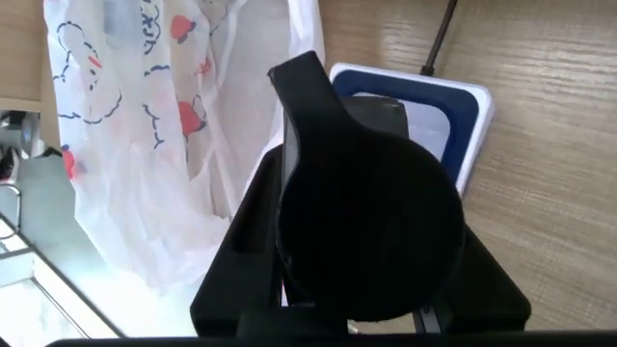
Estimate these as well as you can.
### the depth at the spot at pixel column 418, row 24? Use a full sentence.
Along the camera's viewing axis, the spot at pixel column 418, row 24 is 226 mm out.

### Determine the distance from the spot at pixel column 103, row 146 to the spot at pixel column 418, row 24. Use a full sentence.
The spot at pixel column 103, row 146 and the spot at pixel column 418, row 24 sit about 262 mm from each other.

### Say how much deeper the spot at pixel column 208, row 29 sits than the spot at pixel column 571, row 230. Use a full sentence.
From the viewpoint, the spot at pixel column 208, row 29 is farther than the spot at pixel column 571, row 230 by approximately 134 mm.

